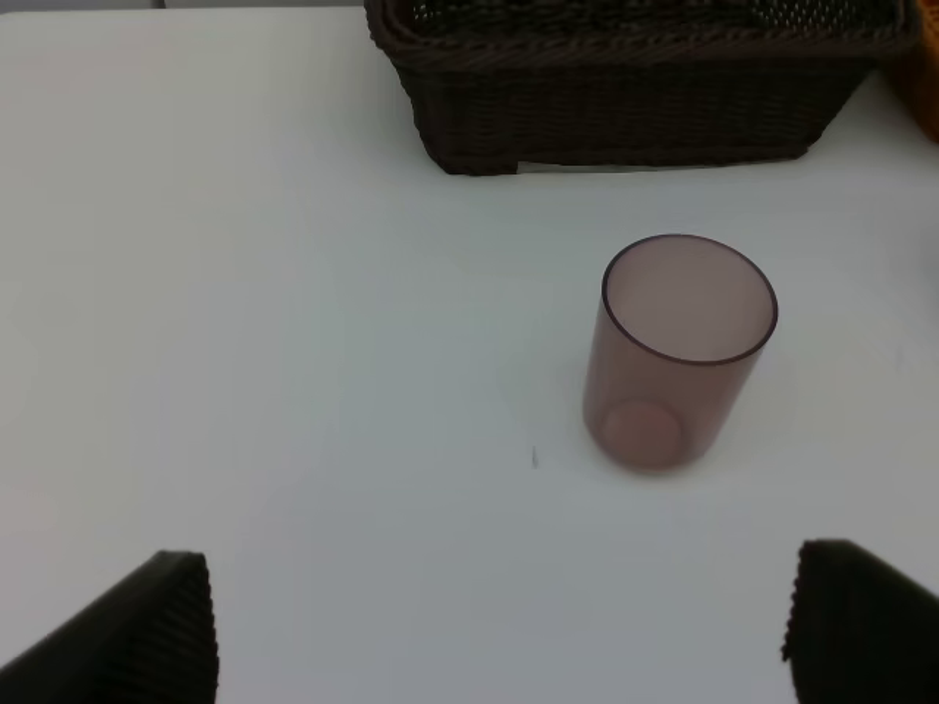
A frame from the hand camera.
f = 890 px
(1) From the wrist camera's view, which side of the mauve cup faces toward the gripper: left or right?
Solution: Left.
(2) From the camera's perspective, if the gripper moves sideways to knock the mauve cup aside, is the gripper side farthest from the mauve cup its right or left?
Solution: Left.
